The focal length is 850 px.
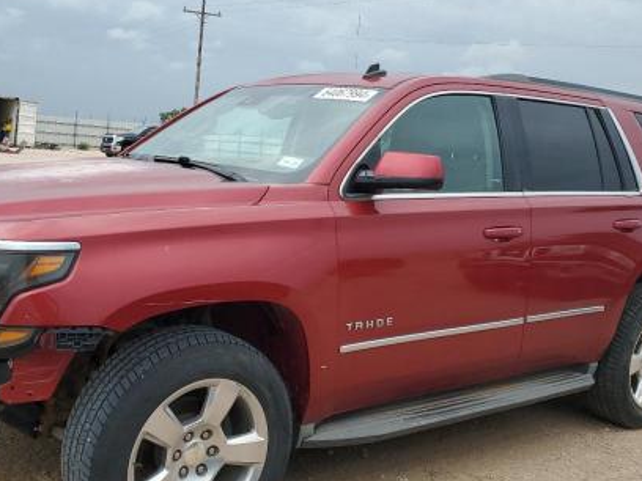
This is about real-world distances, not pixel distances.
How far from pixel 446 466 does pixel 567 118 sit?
191cm

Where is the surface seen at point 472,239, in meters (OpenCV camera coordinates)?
(0.66, 0.00, 3.77)

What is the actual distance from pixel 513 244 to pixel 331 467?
135 centimetres

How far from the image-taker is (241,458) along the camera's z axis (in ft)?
10.1

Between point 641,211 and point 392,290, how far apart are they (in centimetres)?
192

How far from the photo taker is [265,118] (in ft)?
13.1

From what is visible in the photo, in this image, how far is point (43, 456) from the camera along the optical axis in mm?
3855

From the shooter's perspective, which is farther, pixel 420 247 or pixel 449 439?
pixel 449 439

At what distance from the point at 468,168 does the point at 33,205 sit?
2.03 metres

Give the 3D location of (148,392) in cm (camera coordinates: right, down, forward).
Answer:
(-57, 50, 279)

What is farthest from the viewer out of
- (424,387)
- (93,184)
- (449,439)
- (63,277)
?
(449,439)

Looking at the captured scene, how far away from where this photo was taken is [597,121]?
4754mm

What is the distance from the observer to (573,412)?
520 cm

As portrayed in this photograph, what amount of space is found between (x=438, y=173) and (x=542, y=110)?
143 cm

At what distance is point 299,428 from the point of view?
342 cm

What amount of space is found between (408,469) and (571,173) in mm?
1717

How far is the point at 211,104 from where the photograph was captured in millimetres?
4538

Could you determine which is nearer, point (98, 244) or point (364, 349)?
point (98, 244)

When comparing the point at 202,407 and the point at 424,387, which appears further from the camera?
the point at 424,387

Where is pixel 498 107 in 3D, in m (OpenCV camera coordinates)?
(0.86, -0.65, 4.18)

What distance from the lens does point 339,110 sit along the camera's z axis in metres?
3.76

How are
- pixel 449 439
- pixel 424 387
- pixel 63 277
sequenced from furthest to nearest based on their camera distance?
pixel 449 439 → pixel 424 387 → pixel 63 277

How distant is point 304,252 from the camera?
10.4 ft
